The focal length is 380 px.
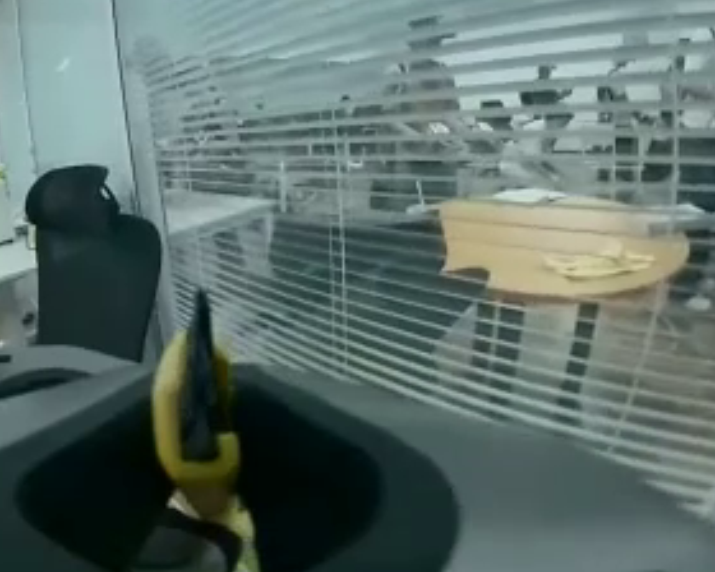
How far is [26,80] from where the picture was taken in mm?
1078

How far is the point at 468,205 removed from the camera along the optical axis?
426 millimetres

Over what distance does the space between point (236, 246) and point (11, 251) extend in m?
1.12

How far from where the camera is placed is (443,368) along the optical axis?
1.753 ft

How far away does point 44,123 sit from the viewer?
1.06 metres

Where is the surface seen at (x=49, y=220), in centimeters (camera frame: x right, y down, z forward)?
(-76.5, -12.9, 76.2)

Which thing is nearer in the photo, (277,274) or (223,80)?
(223,80)

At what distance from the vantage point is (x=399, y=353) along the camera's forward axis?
0.57 meters

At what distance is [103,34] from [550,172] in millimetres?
945

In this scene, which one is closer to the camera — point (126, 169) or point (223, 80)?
point (223, 80)

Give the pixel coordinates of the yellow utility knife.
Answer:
(195, 427)

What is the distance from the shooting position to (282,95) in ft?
1.60

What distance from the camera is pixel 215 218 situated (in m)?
0.68

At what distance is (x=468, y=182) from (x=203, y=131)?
1.493 feet

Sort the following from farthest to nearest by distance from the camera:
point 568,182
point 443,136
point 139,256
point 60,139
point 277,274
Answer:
point 60,139 → point 139,256 → point 277,274 → point 443,136 → point 568,182

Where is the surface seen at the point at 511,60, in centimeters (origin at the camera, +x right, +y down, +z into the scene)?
(15.9, -19.8, 33.7)

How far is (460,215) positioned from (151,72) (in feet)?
2.09

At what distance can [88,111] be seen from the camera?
2.622 feet
